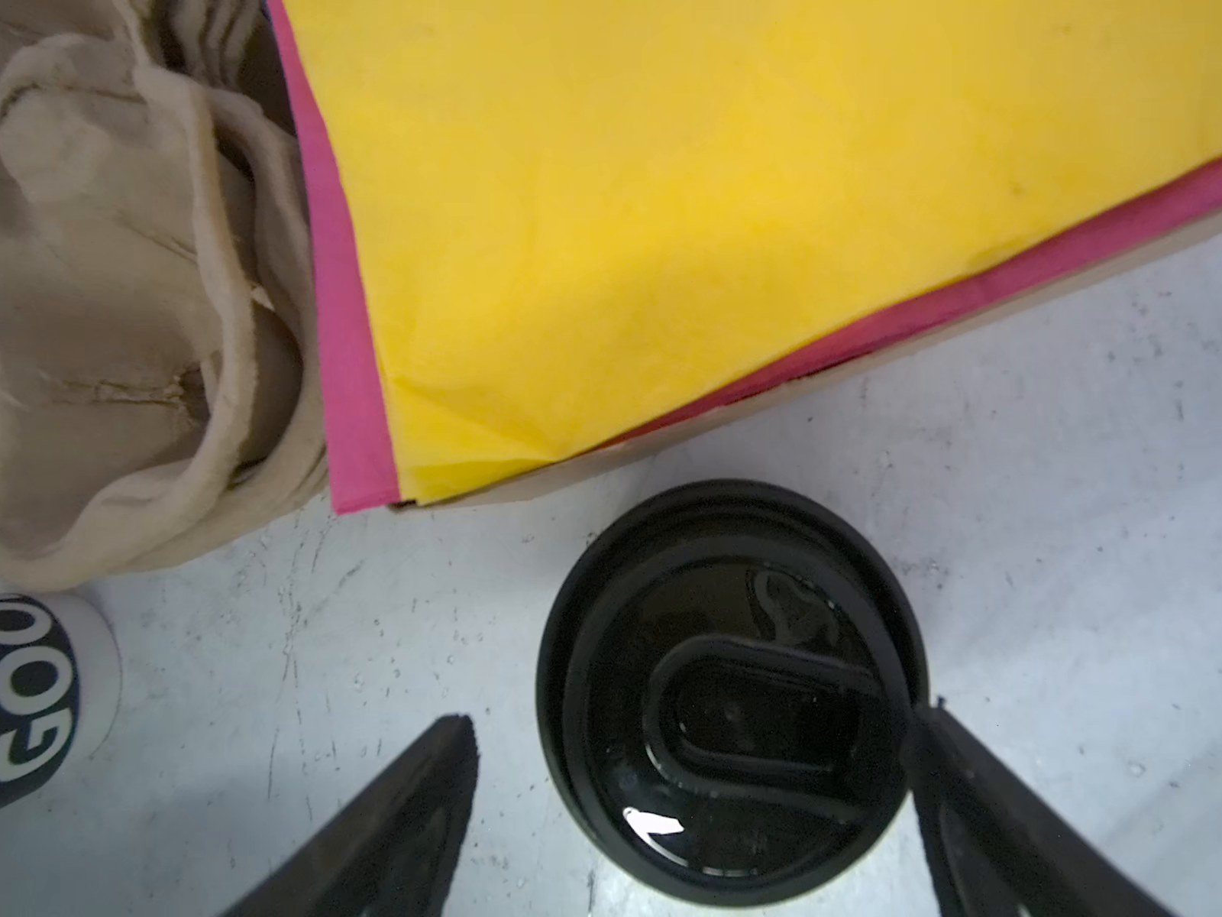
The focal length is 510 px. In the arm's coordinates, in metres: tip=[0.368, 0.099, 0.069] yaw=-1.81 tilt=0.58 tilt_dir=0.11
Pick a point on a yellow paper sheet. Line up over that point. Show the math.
Yellow paper sheet: pixel (675, 197)
Where the gripper would land: (731, 652)
Offset right in the picture ≈ -0.003 m
Offset up in the picture ≈ 0.098 m
Picture right, in the arm's axes = (cos(yaw), sin(yaw)) = (cos(-1.81), sin(-1.81)) = (-0.237, -0.972)
Picture up, in the arm's axes = (-sin(yaw), cos(yaw)) = (0.972, -0.237)
Move = offset right × picture right + offset up × picture up = -0.003 × (-0.237, -0.972) + 0.098 × (0.972, -0.237) = (0.096, -0.020) m
Target = tip + move = (0.368, 0.099) + (0.096, -0.020) = (0.464, 0.079) m
Length of the move = √(0.096² + (-0.020)²) = 0.098 m
Lined up already (within 0.02 m)? 0.098 ≥ 0.02, so no
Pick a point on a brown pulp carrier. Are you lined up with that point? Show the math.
Brown pulp carrier: pixel (98, 277)
Where the gripper would land: (731, 652)
Offset right in the picture ≈ -0.175 m
Offset up in the picture ≈ 0.099 m
Picture right, in the arm's axes = (cos(yaw), sin(yaw)) = (cos(-1.81), sin(-1.81)) = (-0.237, -0.972)
Picture up, in the arm's axes = (-sin(yaw), cos(yaw)) = (0.972, -0.237)
Move = offset right × picture right + offset up × picture up = -0.175 × (-0.237, -0.972) + 0.099 × (0.972, -0.237) = (0.138, 0.147) m
Target = tip + move = (0.368, 0.099) + (0.138, 0.147) = (0.506, 0.246) m
Length of the move = √(0.138² + 0.147²) = 0.202 m
Lined up (within 0.02 m)? 0.202 ≥ 0.02, so no
